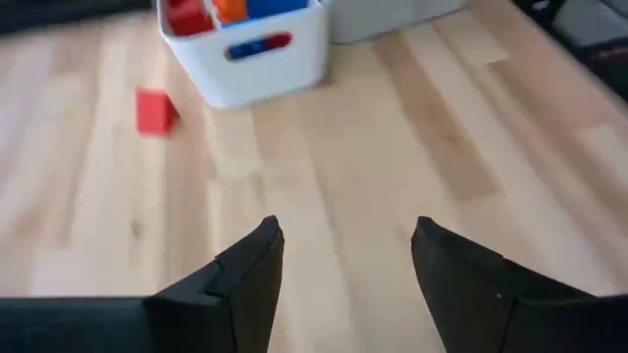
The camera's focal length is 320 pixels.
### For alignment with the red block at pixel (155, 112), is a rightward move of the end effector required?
no

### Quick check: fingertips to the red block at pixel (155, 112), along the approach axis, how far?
Around 19.1 centimeters to go.

